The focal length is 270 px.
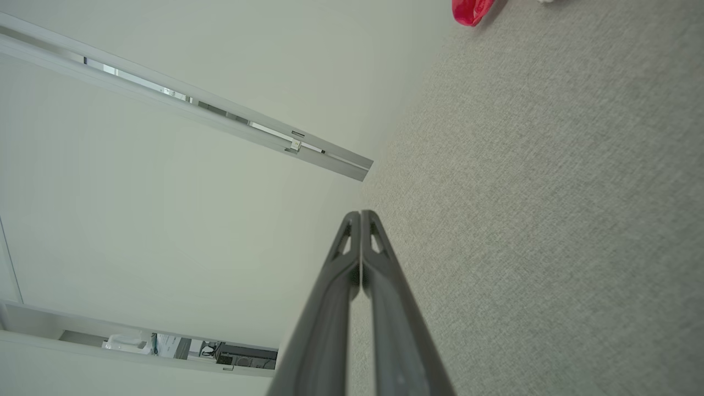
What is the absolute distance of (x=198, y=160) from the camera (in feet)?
2.47

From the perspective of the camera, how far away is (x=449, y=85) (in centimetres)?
30.4

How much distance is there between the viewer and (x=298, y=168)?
0.79 m

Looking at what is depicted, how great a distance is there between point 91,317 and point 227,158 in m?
0.93

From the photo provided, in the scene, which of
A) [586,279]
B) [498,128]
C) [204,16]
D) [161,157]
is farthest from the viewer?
[161,157]

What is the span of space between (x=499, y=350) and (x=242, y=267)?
0.96 meters

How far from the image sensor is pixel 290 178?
2.658 ft

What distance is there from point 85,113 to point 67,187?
9.98 inches

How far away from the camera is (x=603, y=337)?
121 mm

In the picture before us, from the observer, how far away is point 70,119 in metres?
0.66

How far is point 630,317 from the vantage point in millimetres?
115

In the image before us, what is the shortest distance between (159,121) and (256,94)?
0.857 feet

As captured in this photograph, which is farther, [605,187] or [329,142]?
[329,142]

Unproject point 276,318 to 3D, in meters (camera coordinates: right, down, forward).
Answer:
(-0.310, 0.520, 1.156)

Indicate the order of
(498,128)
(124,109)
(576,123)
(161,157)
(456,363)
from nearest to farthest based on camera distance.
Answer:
(576,123), (456,363), (498,128), (124,109), (161,157)

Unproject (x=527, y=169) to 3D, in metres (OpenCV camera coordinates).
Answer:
(0.118, -0.018, 0.180)

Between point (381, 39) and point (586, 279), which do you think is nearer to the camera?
point (586, 279)

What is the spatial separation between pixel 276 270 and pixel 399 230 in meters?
0.82

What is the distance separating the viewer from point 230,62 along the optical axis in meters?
0.64

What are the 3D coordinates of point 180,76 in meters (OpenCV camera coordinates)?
(-0.403, -0.287, 0.640)

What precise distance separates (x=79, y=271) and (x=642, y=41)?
139.8 cm

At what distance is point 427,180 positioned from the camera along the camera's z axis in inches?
10.93
